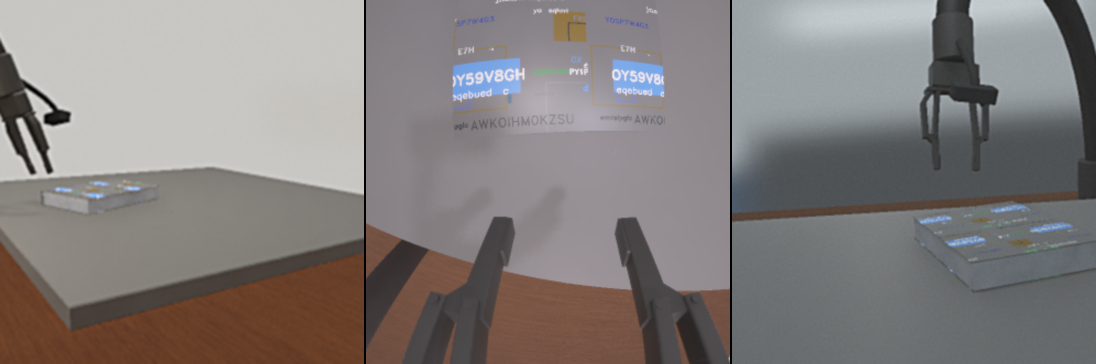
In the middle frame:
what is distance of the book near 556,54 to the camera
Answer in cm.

Approximately 13.6cm.

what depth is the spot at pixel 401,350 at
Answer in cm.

144.2cm from the camera.

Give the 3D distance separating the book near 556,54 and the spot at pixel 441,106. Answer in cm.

It's about 10.6cm.

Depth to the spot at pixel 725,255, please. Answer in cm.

Looks like 23.7cm.

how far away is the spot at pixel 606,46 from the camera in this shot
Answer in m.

Somewhere near 0.136m.

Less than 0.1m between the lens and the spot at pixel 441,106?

nope

